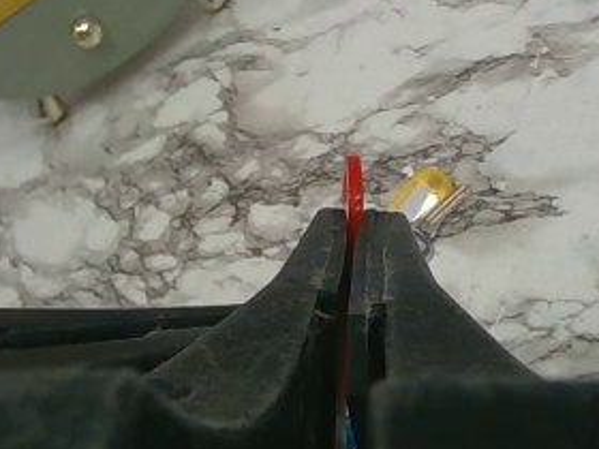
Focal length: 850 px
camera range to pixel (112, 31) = 0.593 m
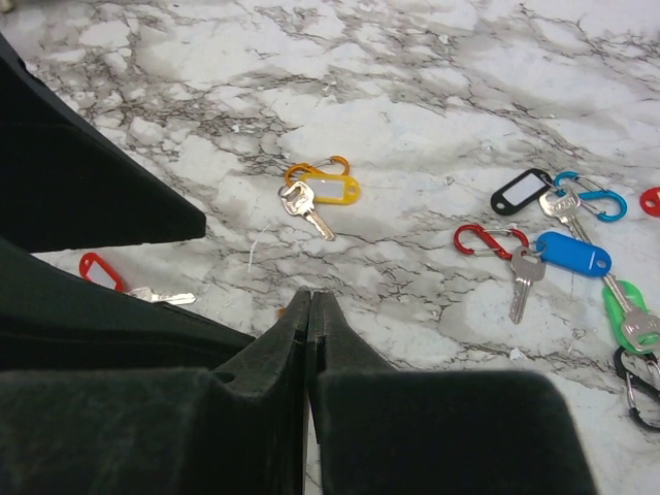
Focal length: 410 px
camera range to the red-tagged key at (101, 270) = 0.303 m
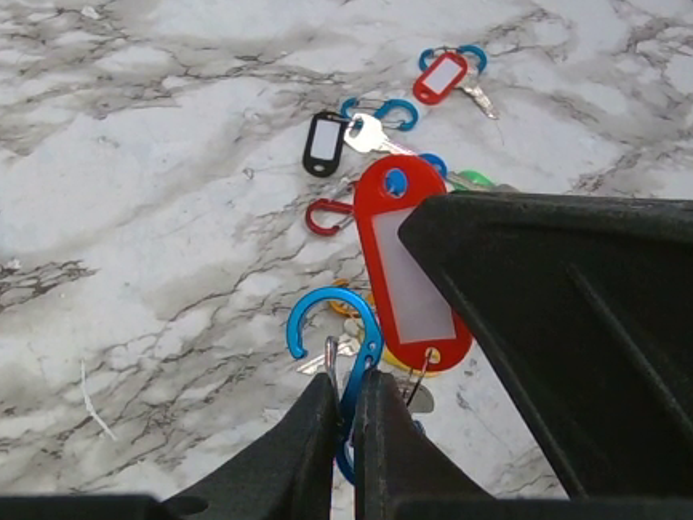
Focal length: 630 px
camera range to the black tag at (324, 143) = 0.391 m
